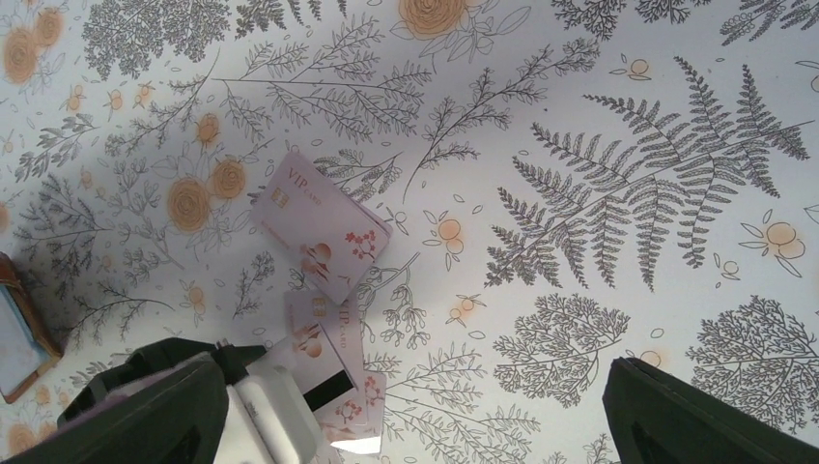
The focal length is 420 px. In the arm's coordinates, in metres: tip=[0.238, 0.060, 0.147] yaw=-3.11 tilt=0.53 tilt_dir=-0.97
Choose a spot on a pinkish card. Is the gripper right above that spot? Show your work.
Pinkish card: pixel (331, 234)
Spot straight below the gripper: (500, 294)
Gap right in the picture: about -0.103 m
Gap up in the picture: about 0.034 m
Picture right, in the arm's axes = (cos(yaw), sin(yaw)) = (cos(-3.11), sin(-3.11)) = (-1.000, -0.032)
Picture up, in the arm's axes = (-sin(yaw), cos(yaw)) = (0.032, -1.000)
Move = gap right * picture right + gap up * picture up = -0.103 * (-1.000, -0.032) + 0.034 * (0.032, -1.000) = (0.104, -0.031) m
Target = tip + move = (0.238, 0.060) + (0.104, -0.031) = (0.342, 0.029) m
Distance to move = sqrt(0.104^2 + (-0.031)^2) = 0.109 m
Lined up (within 0.02 m)? 0.109 >= 0.02, so no
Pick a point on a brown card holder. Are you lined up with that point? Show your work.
Brown card holder: pixel (10, 279)
Spot straight below the gripper: (500, 294)
Gap right in the picture: about -0.334 m
Gap up in the picture: about 0.004 m
Picture right, in the arm's axes = (cos(yaw), sin(yaw)) = (cos(-3.11), sin(-3.11)) = (-1.000, -0.032)
Picture up, in the arm's axes = (-sin(yaw), cos(yaw)) = (0.032, -1.000)
Move = gap right * picture right + gap up * picture up = -0.334 * (-1.000, -0.032) + 0.004 * (0.032, -1.000) = (0.334, 0.007) m
Target = tip + move = (0.238, 0.060) + (0.334, 0.007) = (0.572, 0.067) m
Distance to move = sqrt(0.334^2 + 0.007^2) = 0.334 m
Lined up (within 0.02 m)? 0.334 >= 0.02, so no
